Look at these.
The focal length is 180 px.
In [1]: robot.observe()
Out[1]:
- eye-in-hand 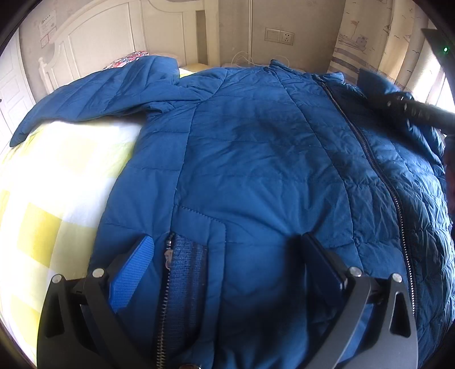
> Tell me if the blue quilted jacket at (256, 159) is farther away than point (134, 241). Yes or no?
Yes.
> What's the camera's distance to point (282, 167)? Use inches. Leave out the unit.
5.2
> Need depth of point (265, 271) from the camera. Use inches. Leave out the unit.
3.5
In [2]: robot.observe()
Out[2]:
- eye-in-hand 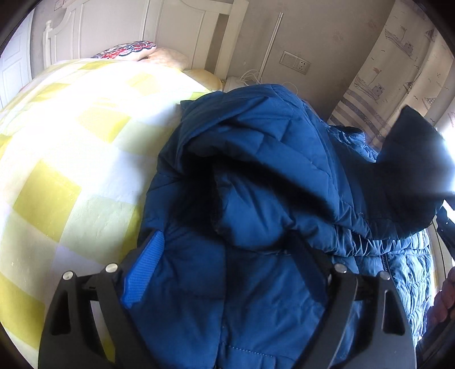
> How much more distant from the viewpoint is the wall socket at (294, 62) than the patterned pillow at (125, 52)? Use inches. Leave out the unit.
11.3
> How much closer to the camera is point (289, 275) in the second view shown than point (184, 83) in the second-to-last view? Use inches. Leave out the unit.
4.9
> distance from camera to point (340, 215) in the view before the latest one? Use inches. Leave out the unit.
4.1
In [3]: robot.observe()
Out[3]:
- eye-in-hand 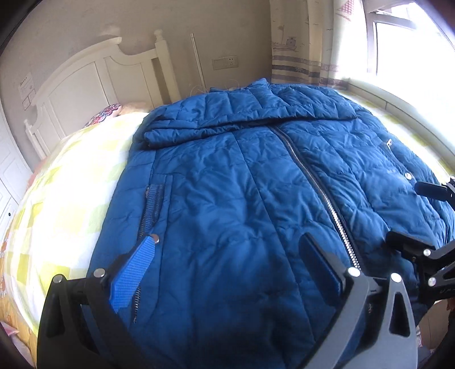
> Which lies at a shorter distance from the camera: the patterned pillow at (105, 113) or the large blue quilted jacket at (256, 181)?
large blue quilted jacket
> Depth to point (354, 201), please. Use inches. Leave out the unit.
5.5
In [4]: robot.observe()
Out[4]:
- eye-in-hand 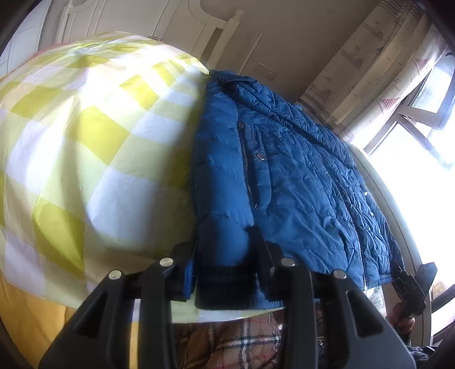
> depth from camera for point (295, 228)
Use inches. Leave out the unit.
5.8
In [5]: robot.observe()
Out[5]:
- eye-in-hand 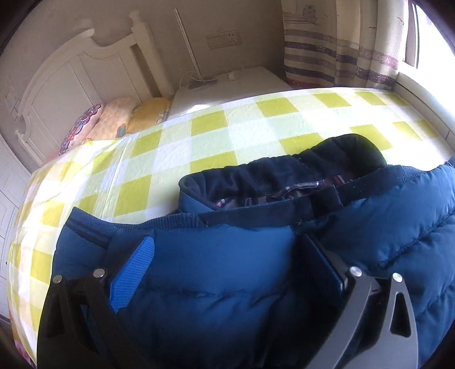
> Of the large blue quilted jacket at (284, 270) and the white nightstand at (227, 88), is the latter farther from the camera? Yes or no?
Yes.
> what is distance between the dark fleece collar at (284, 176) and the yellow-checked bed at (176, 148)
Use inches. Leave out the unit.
6.3
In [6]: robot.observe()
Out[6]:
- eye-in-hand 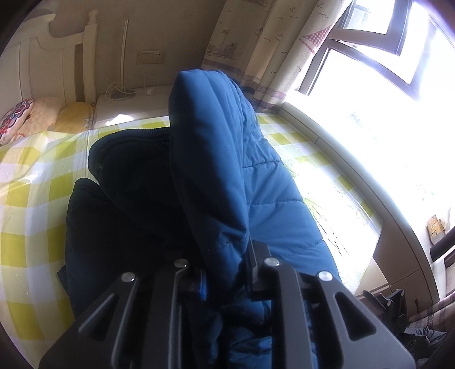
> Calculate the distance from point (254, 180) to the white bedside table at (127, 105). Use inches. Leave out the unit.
32.8
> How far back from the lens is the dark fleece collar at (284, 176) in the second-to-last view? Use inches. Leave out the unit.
6.1
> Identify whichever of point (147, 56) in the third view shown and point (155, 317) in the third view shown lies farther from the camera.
point (147, 56) in the third view shown
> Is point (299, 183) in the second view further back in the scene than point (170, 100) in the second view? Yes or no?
No.
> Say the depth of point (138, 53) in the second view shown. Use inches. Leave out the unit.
19.3
